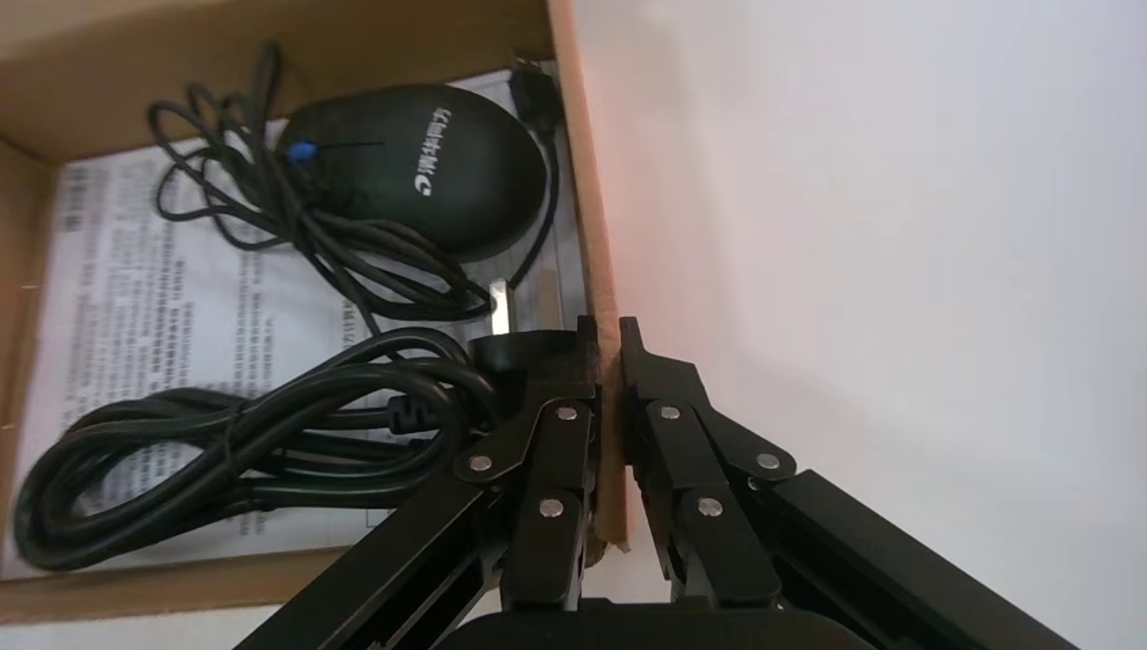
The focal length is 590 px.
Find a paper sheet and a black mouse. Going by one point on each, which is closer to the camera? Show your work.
Paper sheet: at (173, 310), depth ≈ 22.3 cm
Black mouse: at (415, 156), depth ≈ 18.4 cm
Compare the depths: 18.4 < 22.3
Closer to the camera: black mouse
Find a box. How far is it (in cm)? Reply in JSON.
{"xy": [102, 57], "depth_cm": 20.5}
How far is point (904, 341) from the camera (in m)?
0.19
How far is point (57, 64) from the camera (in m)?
0.21
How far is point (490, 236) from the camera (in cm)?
19.3
